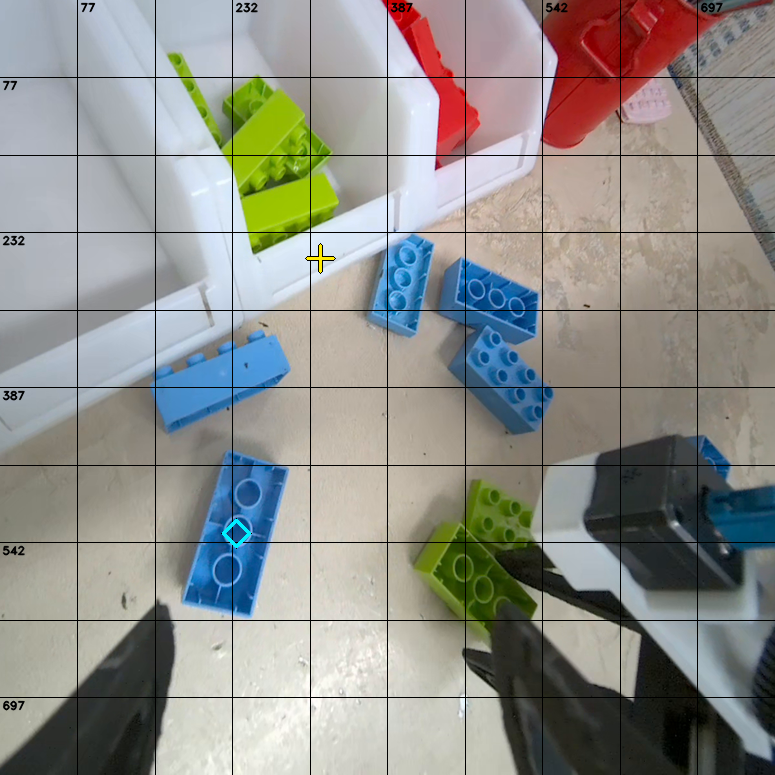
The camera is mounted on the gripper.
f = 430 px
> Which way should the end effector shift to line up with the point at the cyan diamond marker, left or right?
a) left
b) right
a)
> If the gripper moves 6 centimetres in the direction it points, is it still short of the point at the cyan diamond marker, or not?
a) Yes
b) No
a)
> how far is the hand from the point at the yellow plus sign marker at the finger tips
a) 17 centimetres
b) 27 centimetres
a)
